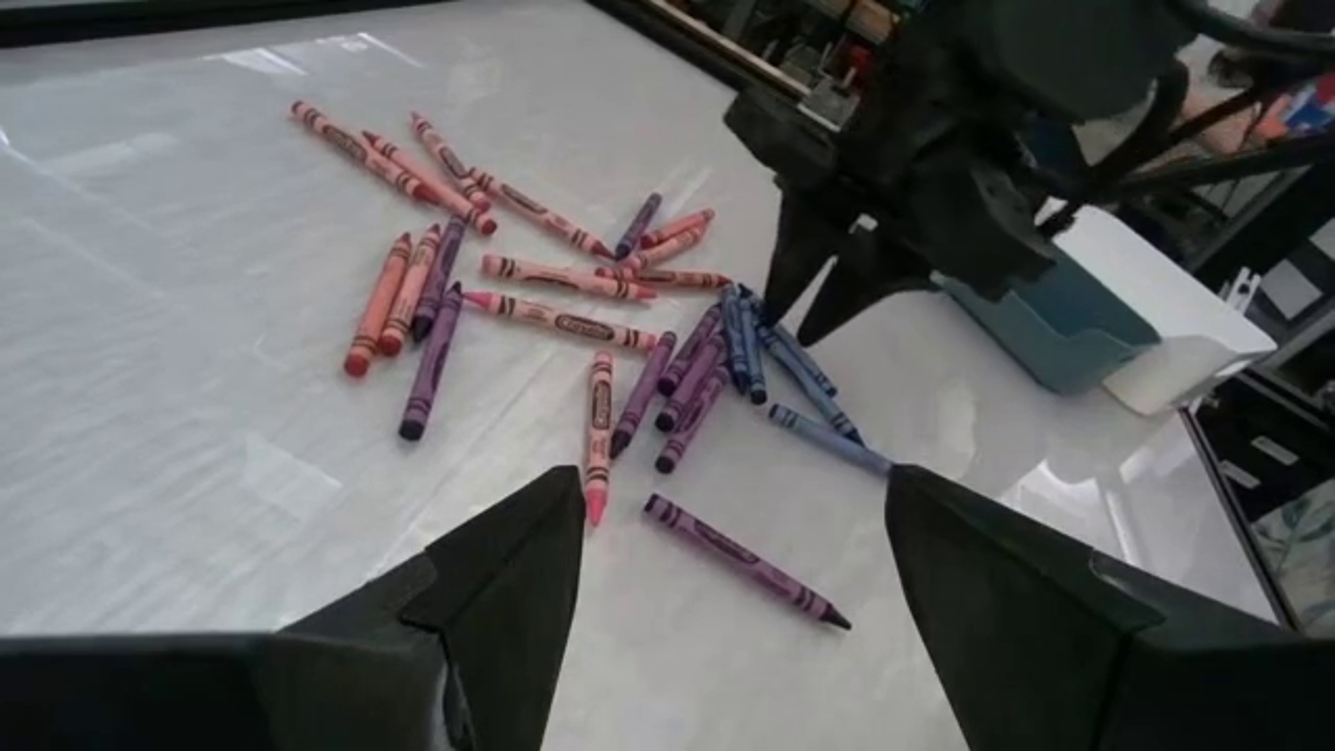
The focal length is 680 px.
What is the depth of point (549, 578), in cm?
8.7
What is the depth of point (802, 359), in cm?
35.0
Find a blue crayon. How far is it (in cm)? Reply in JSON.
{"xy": [785, 418], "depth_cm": 31.2}
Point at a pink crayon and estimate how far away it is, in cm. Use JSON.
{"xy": [503, 268], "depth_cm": 29.5}
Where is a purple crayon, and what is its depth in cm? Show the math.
Pixel: (664, 512)
Edges: (648, 501), (849, 627)
Span in pixels = √((849 - 648)² + (627 - 501)²) = 237 px
Actual span ≈ 8.5 cm
Distance = focal length · actual span / span in pixels = 680 · 8.5 / 237 = 24.4 cm
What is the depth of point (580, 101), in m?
0.474
